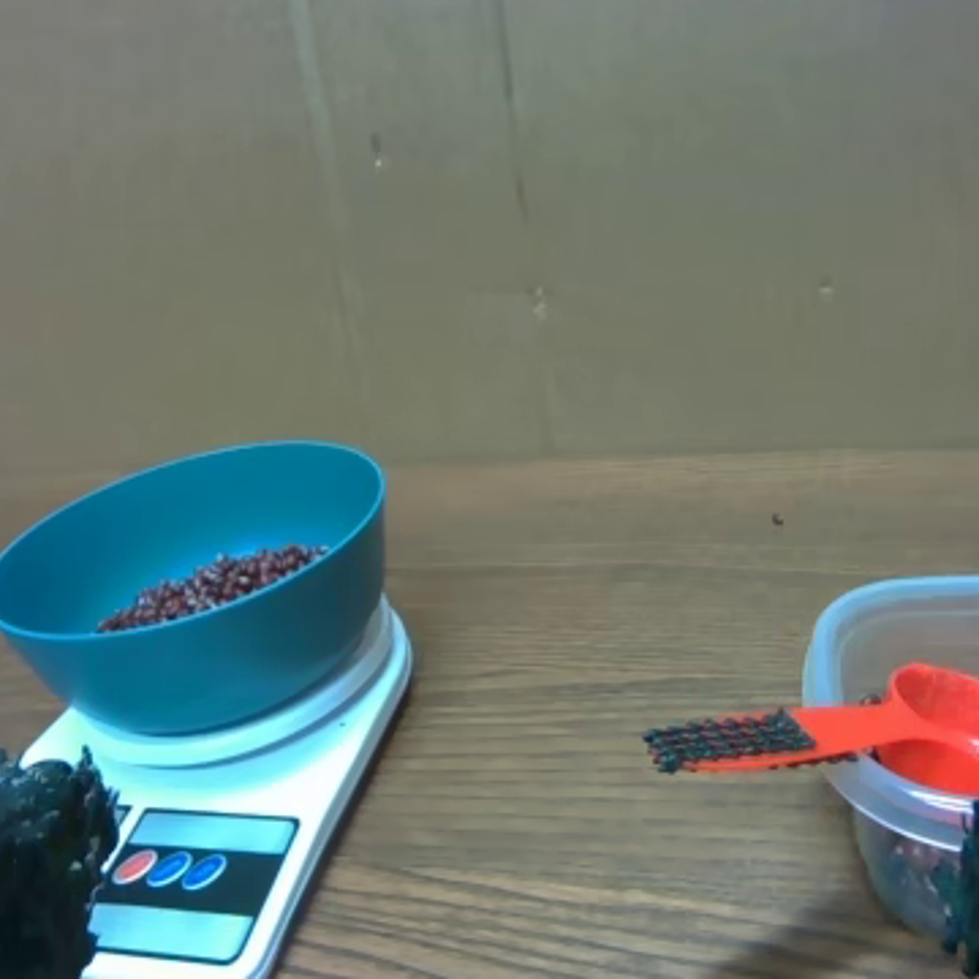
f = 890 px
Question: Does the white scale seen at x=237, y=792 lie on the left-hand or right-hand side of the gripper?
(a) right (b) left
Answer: (b) left

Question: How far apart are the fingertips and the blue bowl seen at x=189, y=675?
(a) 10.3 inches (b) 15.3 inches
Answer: (a) 10.3 inches

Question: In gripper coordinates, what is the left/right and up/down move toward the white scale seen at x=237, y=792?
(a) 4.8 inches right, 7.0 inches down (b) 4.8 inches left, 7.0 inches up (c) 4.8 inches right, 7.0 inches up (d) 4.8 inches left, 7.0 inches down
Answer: (d) 4.8 inches left, 7.0 inches down

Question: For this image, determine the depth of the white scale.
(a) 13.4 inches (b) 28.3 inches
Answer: (a) 13.4 inches

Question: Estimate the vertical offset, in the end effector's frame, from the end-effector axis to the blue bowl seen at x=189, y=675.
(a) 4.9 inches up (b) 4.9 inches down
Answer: (b) 4.9 inches down

